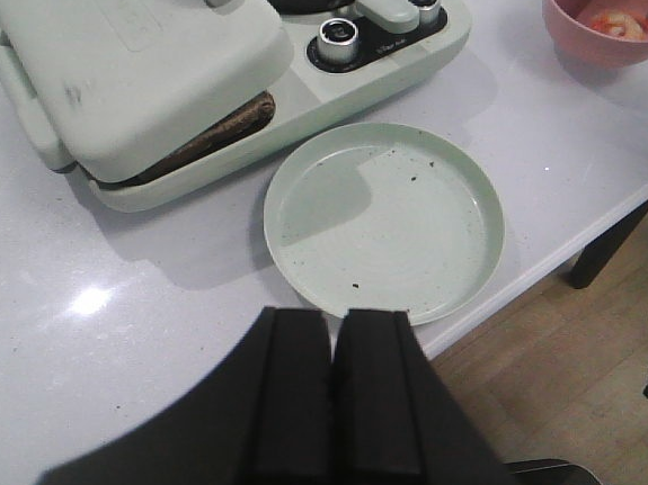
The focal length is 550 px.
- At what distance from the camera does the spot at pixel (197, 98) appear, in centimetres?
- 35.3 cm
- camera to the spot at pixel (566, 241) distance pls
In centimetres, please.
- 43.4 cm
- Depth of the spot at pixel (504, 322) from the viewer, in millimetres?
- 1236 mm
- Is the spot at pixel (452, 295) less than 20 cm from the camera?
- Nope
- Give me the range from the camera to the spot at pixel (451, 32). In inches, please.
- 18.4 in
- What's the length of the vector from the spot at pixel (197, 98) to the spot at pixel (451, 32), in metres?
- 0.238 m
